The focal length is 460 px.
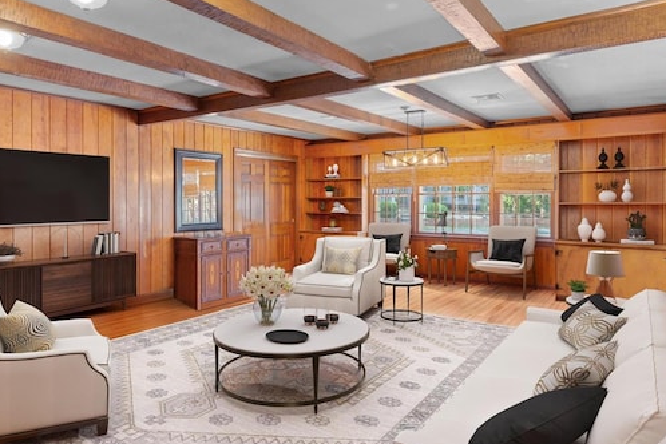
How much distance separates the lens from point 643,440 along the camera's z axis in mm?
1389

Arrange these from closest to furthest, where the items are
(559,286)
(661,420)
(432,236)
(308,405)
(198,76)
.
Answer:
(661,420)
(308,405)
(198,76)
(559,286)
(432,236)

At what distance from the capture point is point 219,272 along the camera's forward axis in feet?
20.7

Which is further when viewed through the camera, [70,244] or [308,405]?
[70,244]

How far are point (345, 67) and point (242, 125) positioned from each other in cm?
379

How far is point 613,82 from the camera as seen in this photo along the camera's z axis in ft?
16.3

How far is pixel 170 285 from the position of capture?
6545 mm

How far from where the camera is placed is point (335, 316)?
3717 millimetres

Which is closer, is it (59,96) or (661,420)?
(661,420)

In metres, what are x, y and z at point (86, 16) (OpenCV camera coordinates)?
(-1.67, -1.39, 3.02)

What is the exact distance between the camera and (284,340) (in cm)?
319

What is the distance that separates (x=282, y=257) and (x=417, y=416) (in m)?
6.09

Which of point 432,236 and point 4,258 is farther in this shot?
point 432,236

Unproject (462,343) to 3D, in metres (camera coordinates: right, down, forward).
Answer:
(1.24, 1.16, 4.50)

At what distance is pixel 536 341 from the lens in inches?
124

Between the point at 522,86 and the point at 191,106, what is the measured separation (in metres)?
3.62

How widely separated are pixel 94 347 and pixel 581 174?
6.80m

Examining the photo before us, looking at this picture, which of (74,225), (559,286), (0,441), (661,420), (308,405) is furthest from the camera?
(559,286)

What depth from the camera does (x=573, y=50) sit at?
3231 millimetres

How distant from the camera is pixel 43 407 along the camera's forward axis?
253 cm

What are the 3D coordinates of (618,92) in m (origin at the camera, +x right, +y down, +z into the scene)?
(3.31, -1.50, 5.45)

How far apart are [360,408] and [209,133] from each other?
526 cm

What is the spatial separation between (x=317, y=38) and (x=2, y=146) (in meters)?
3.78
